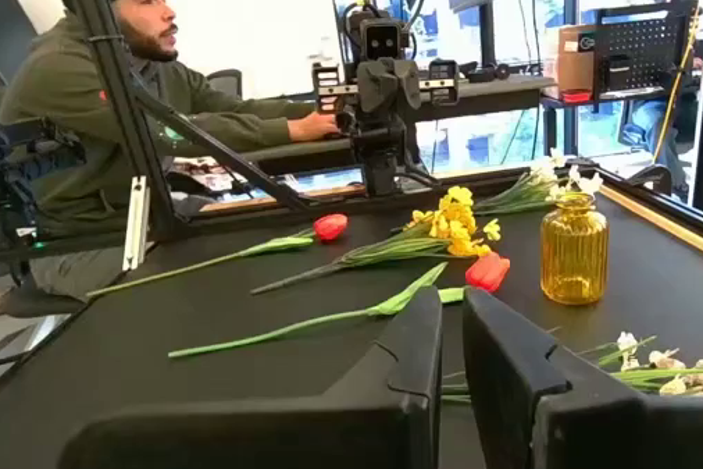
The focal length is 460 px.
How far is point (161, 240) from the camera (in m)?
0.741
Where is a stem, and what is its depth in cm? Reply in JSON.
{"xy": [324, 319], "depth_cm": 44.3}
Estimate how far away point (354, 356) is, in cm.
39.0
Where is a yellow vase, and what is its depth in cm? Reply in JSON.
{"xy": [574, 223], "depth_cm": 40.6}
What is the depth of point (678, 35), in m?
2.202
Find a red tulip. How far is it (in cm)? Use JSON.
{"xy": [331, 226], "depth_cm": 64.4}
